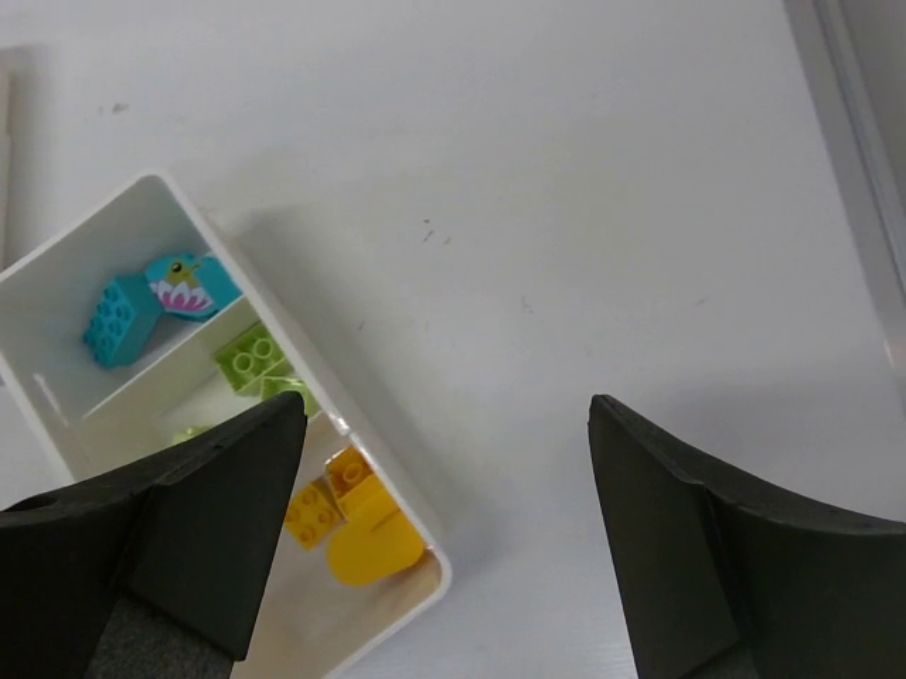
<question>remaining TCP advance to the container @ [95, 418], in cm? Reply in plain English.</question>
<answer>To be level with the container @ [95, 418], the gripper must still advance 9.3 cm.</answer>
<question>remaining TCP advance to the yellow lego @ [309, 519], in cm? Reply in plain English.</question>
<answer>To be level with the yellow lego @ [309, 519], the gripper must still advance 5.5 cm.</answer>
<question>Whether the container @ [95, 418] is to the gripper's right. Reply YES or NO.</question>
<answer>NO</answer>
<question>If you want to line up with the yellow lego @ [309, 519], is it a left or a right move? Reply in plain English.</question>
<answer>From the hand's current position, the yellow lego @ [309, 519] is to the left.</answer>
